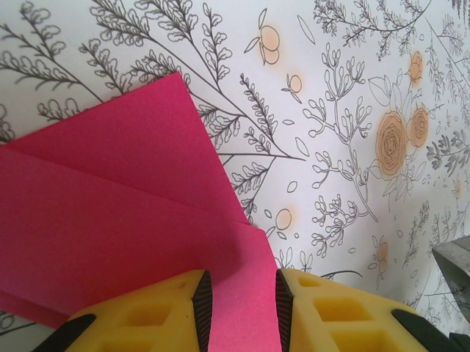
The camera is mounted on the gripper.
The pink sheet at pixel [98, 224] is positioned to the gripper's left.
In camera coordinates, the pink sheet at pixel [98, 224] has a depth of 7 cm.
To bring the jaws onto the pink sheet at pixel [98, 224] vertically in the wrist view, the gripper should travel 3 cm up.
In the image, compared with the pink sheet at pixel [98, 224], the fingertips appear lower.
